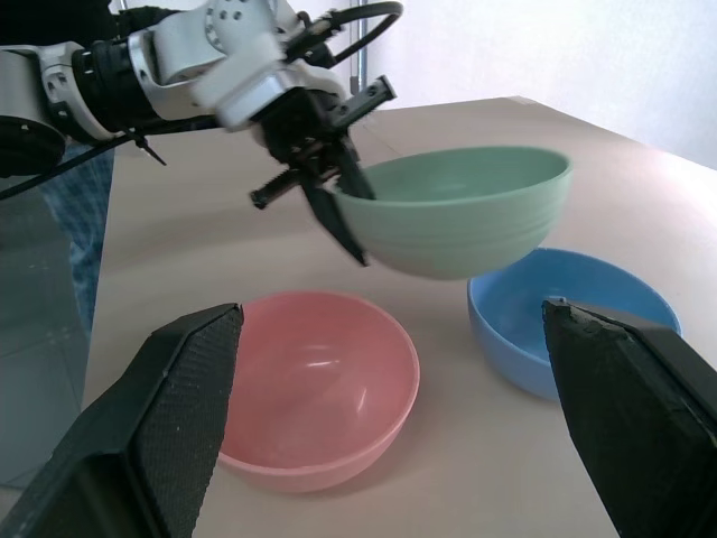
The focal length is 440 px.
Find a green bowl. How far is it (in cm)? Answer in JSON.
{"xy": [456, 213], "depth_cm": 20.4}
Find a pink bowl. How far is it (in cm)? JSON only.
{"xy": [325, 391], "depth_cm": 29.4}
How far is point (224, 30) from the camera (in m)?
0.25
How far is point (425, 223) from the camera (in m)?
0.21
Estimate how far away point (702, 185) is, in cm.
58.7
